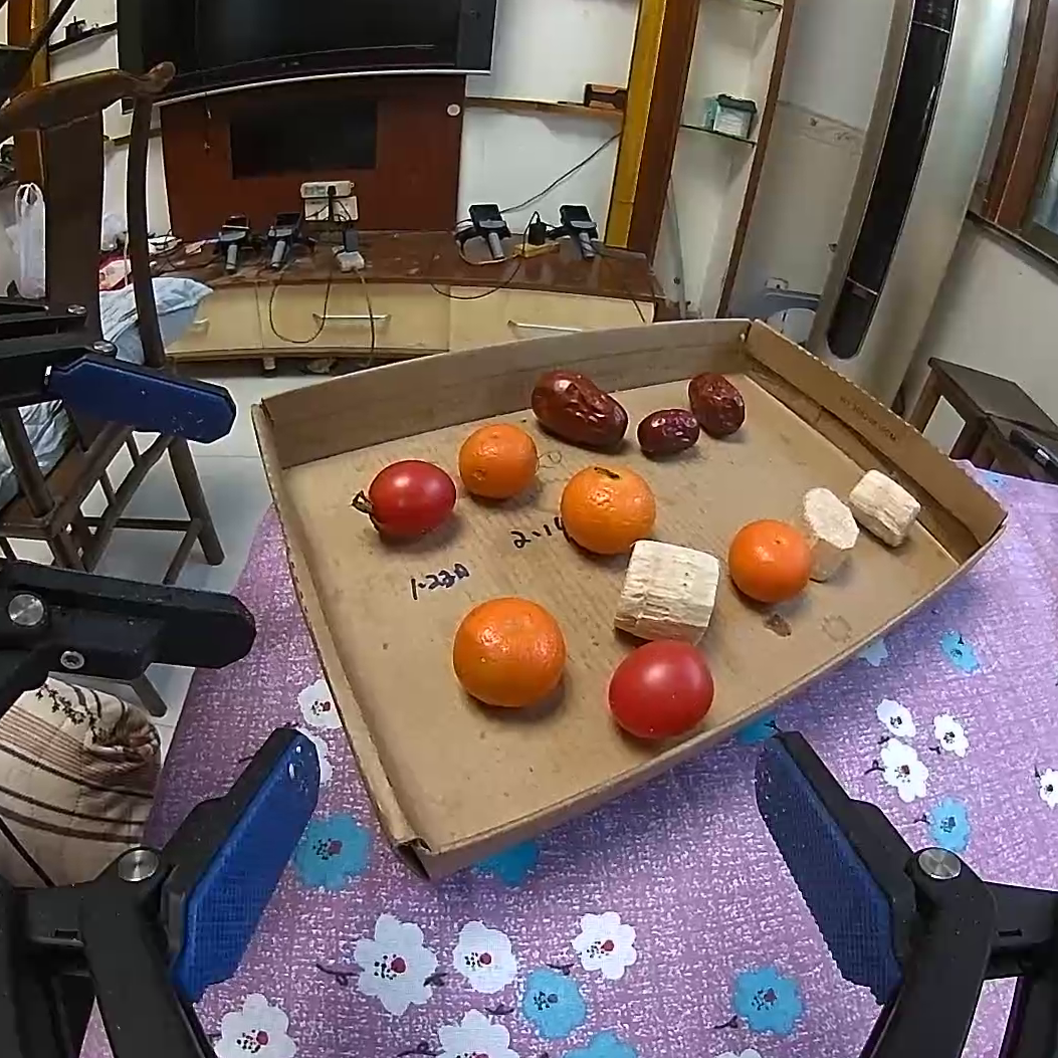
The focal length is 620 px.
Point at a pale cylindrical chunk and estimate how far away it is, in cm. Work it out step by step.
Location: (670, 585)
Opposite edges: (623, 582), (713, 605)
Apparent size = sqrt((713 - 623)^2 + (605 - 582)^2) = 93 px
True size: about 3.0 cm
Depth = focal length * true size / apparent size = 620 * 3.0 / 93 = 20.0 cm
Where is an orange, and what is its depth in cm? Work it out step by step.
Location: (508, 653)
Opposite edges: (453, 652), (565, 652)
Apparent size = 565 - 453 = 112 px
True size: about 3.3 cm
Depth = focal length * true size / apparent size = 620 * 3.3 / 112 = 18.3 cm
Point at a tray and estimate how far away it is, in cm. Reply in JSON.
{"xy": [464, 780], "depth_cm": 17.6}
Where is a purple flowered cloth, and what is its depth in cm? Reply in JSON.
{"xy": [626, 998], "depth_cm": 14.1}
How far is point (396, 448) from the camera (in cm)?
28.3
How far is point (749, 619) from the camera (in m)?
0.229
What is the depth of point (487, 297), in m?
1.595
